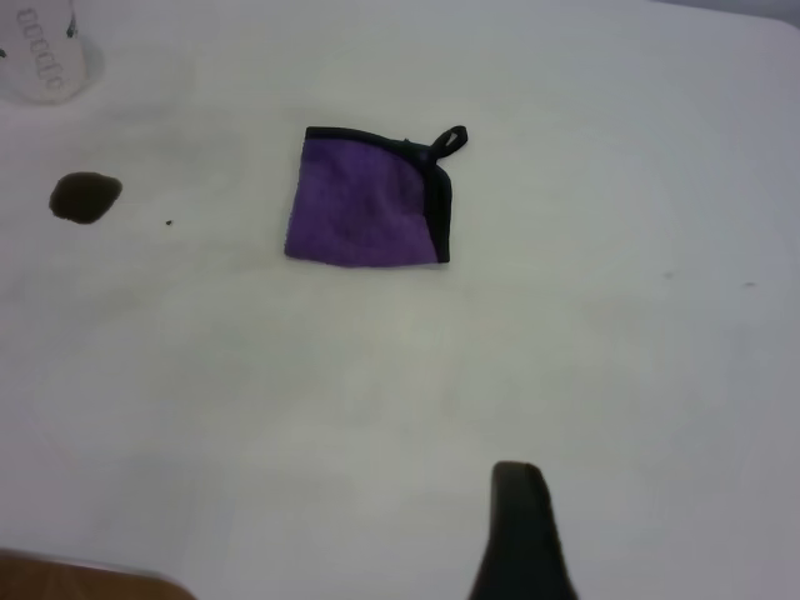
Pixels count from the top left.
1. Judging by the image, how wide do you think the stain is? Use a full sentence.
To fit around the stain, the fingers should spread 4.7 centimeters.
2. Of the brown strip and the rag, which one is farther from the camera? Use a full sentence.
Of the rag and the brown strip, the one with the larger depth is the rag.
